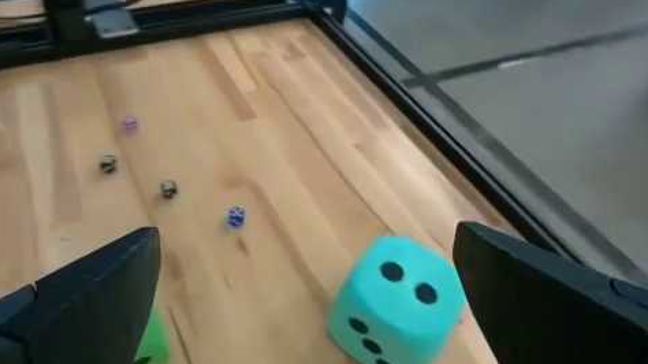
Any idea how wide the teal die seen at (395, 311) is?
(1) 0.289 m (2) 0.040 m (3) 0.149 m (4) 0.077 m
(4)
Depth of the green die seen at (152, 353) from the viewer?
(1) 0.295 m (2) 0.203 m
(1)
Camera-to-teal die seen at (395, 311) range?
(1) 0.065 m (2) 0.312 m (3) 0.143 m
(2)
